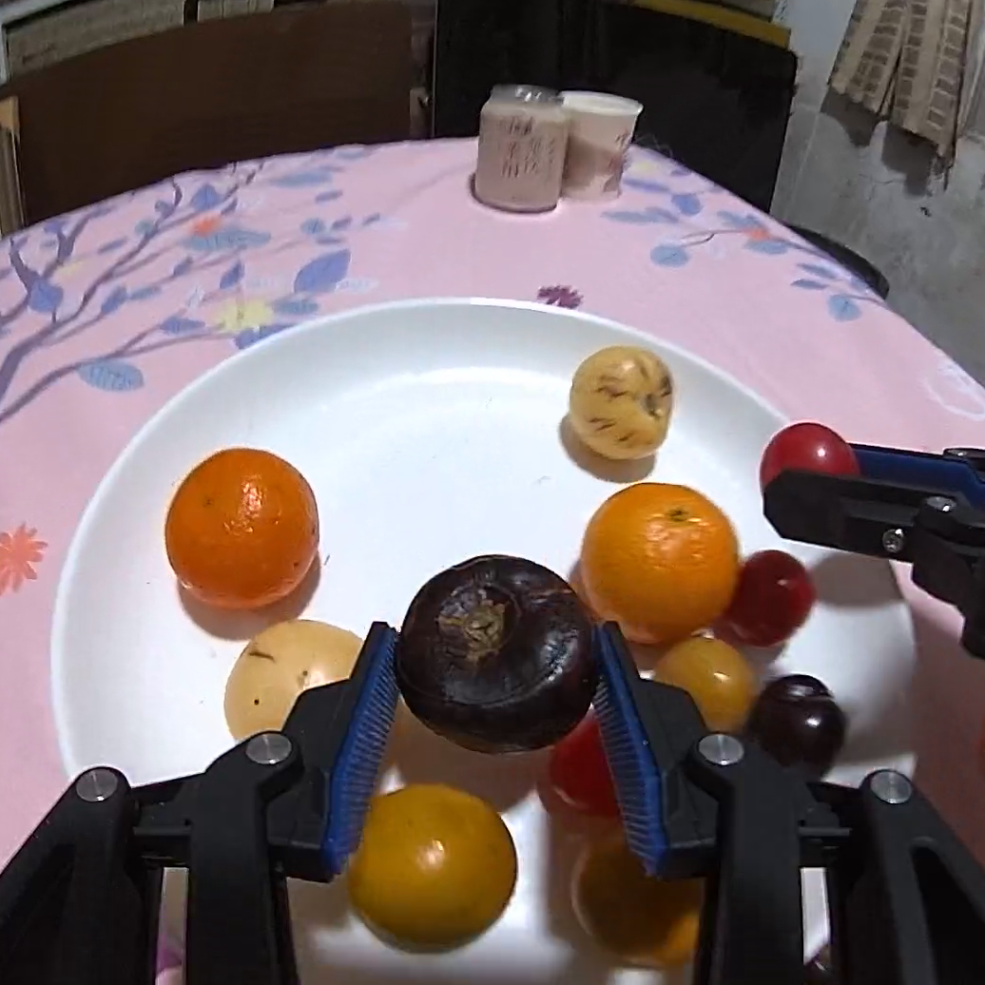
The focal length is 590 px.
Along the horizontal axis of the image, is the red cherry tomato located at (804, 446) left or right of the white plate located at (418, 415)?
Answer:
Right
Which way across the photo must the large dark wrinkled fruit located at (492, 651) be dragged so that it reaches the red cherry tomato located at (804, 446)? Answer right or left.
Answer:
Right
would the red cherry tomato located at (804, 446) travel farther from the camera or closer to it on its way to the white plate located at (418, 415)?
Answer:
Farther
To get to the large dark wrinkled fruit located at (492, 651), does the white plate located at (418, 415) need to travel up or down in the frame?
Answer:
Down
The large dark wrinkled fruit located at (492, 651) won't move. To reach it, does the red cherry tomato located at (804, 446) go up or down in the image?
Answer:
Down
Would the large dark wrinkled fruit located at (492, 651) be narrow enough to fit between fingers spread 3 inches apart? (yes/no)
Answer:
Yes
